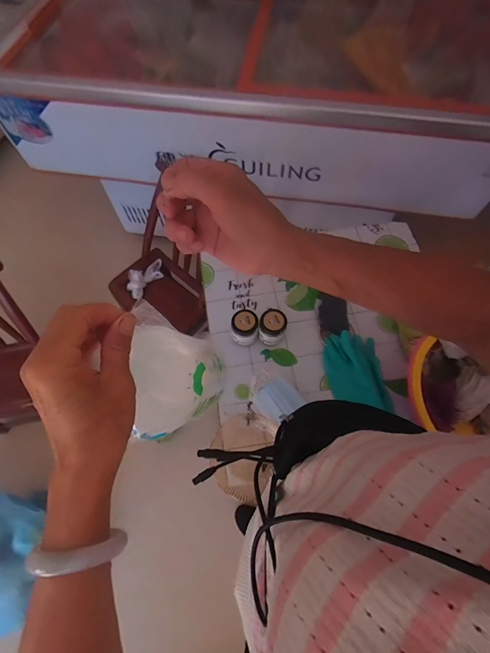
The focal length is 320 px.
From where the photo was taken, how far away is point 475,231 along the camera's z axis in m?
1.241

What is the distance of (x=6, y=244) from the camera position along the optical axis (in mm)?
2064

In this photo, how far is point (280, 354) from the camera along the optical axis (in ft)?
2.721

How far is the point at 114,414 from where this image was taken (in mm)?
214

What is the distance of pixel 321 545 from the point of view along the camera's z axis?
0.740 ft

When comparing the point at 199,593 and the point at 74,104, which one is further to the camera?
the point at 199,593

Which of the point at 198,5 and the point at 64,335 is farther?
the point at 198,5

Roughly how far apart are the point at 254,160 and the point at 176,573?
153.0 centimetres

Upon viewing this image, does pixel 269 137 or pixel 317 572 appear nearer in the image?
pixel 317 572

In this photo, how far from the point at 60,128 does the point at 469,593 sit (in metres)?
1.507

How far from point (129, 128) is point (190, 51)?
43.6 centimetres

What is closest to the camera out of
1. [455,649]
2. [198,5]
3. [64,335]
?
[455,649]

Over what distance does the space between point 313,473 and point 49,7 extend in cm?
189.9

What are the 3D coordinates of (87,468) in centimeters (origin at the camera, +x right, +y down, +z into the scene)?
(-10.1, 9.1, 20.4)

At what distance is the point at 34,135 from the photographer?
1.179 metres

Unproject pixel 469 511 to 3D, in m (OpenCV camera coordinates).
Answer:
(0.139, 0.114, 0.198)

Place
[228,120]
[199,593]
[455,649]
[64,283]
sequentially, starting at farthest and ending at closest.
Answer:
[64,283], [199,593], [228,120], [455,649]

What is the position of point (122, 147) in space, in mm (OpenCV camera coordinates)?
(-449, -658, 1169)

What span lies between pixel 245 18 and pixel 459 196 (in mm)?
1183

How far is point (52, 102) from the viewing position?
3.538 ft

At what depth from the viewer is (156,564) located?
45.72 inches

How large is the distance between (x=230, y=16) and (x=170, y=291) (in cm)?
123.8

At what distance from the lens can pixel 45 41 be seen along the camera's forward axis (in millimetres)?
1207
